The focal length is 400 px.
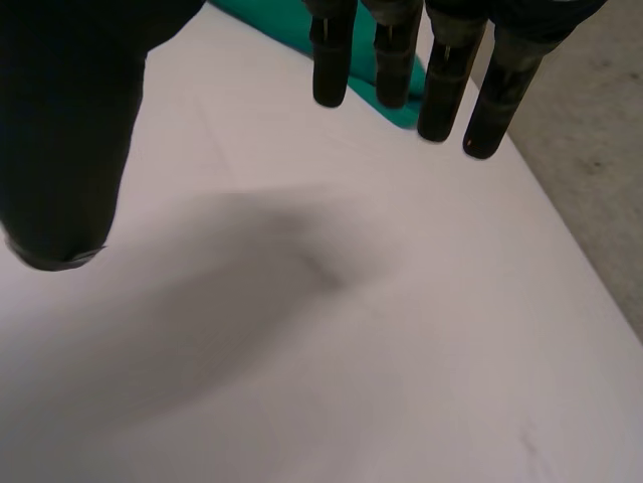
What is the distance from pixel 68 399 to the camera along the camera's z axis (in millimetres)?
156

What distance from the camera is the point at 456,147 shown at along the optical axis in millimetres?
486

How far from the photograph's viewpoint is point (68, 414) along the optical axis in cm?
15.4

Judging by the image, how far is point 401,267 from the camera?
1.023 feet

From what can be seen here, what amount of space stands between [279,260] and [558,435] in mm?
282

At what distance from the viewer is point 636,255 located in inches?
21.51

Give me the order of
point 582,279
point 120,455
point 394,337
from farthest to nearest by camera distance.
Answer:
point 582,279 → point 394,337 → point 120,455

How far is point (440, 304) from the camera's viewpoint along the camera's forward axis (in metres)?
0.318

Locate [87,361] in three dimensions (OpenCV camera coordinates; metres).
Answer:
(-0.097, 0.052, 0.165)

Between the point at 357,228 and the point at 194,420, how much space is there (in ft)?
0.576

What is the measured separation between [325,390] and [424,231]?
0.604ft

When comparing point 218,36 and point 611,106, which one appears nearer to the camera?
point 218,36

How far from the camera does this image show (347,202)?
0.310m

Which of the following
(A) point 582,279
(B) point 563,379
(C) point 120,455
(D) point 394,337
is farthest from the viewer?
(A) point 582,279

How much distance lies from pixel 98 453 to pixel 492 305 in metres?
0.324

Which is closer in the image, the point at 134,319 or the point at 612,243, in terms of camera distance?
the point at 134,319

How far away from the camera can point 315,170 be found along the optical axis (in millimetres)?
307

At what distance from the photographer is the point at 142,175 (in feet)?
0.721

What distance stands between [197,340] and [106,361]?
41 millimetres

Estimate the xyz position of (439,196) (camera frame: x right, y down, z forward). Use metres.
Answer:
(0.123, -0.042, 0.400)

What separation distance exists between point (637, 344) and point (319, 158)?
54.2 centimetres

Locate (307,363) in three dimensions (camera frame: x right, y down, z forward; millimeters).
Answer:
(-6, 71, 224)

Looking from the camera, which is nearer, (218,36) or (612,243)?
(218,36)
